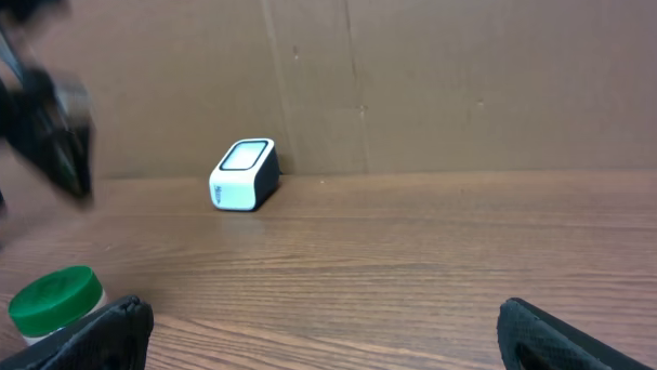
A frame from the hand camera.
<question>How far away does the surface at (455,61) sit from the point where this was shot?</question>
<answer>21 inches</answer>
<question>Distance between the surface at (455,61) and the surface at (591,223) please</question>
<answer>11 inches</answer>
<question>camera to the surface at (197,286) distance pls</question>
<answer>17 inches</answer>
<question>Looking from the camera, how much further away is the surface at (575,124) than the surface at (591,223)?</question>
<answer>4 inches</answer>
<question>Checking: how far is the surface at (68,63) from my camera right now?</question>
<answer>31 inches</answer>
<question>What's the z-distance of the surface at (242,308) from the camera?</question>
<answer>15 inches</answer>
